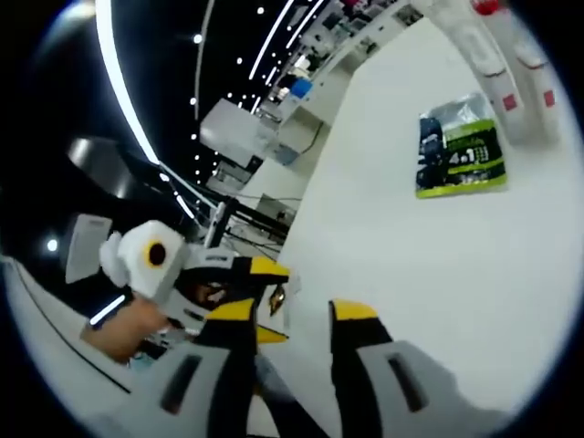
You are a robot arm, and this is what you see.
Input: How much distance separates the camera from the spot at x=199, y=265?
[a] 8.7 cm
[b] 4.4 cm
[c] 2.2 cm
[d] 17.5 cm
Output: d
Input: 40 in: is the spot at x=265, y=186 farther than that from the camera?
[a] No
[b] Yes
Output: b
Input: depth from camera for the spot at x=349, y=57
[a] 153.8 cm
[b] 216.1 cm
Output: b
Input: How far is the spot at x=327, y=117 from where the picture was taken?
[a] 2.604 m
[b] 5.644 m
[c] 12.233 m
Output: a
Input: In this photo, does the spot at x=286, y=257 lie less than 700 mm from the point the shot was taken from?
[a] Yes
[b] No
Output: a
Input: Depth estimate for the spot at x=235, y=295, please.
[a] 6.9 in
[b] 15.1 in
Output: a
